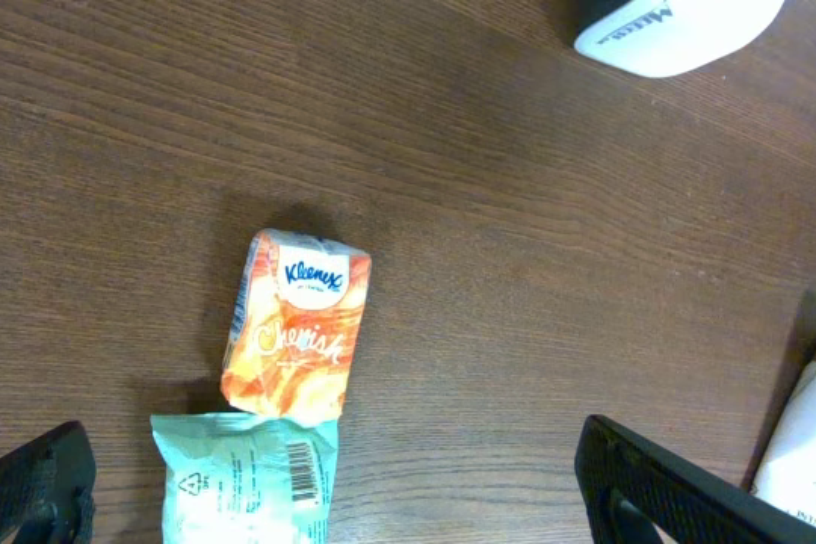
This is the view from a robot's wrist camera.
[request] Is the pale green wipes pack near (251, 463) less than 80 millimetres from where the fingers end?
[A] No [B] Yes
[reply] [A] No
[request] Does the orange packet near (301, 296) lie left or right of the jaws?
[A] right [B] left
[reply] [B] left
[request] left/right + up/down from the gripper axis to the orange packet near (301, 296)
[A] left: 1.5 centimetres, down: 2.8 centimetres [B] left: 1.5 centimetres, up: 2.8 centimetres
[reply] [A] left: 1.5 centimetres, down: 2.8 centimetres
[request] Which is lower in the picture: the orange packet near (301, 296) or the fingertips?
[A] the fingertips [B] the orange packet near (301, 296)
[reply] [A] the fingertips
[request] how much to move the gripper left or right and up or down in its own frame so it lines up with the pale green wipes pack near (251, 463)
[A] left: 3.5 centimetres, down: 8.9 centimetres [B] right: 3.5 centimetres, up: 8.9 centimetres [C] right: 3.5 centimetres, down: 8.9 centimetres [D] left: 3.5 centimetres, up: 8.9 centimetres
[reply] [A] left: 3.5 centimetres, down: 8.9 centimetres
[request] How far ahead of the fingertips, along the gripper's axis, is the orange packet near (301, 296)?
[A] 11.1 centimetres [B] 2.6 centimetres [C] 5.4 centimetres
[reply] [A] 11.1 centimetres
